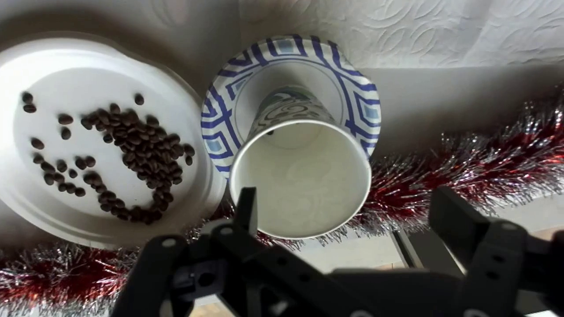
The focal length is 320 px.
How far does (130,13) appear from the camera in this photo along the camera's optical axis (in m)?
0.247

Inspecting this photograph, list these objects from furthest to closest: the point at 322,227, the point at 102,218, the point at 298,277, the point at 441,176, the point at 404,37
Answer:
the point at 102,218 > the point at 441,176 > the point at 404,37 > the point at 322,227 > the point at 298,277

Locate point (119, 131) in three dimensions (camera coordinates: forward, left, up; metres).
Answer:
(0.287, 0.146, 0.025)

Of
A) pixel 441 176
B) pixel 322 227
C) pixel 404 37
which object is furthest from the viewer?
pixel 441 176

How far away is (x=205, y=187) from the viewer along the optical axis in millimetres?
318

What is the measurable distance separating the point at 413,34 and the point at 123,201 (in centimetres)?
31.4

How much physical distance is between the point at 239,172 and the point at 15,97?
21.5 cm

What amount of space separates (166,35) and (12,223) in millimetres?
269

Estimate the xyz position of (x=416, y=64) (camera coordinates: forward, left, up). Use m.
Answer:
(0.276, -0.113, 0.082)

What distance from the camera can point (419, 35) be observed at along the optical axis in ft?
0.867

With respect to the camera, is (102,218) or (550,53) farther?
(102,218)

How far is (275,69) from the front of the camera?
0.269 m

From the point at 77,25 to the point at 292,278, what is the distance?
268 mm

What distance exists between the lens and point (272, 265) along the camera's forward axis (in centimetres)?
8.9

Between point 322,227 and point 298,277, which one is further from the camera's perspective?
point 322,227

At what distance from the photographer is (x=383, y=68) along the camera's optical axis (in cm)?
27.7

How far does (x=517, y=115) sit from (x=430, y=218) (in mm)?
216

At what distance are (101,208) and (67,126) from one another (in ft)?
0.294

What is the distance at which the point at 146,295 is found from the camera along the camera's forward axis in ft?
0.278

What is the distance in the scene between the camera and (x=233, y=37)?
0.851ft

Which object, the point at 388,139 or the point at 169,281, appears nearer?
the point at 169,281

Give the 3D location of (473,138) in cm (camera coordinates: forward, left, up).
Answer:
(29.8, -17.5, 2.0)

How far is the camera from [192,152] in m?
0.305
